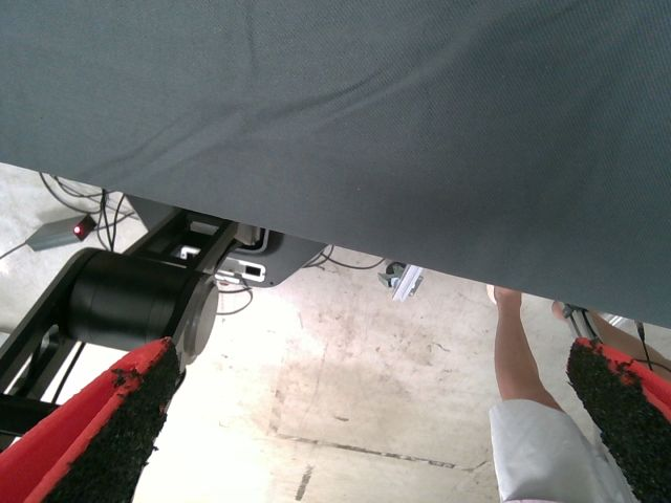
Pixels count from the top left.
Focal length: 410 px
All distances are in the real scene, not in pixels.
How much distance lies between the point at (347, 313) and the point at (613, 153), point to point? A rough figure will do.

1.4 m

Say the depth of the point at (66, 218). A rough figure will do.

1.3 m

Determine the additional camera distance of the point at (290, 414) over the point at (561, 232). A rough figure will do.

1.8 m

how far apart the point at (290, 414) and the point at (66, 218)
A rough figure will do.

1.3 m

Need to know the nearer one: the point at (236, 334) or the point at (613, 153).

the point at (613, 153)

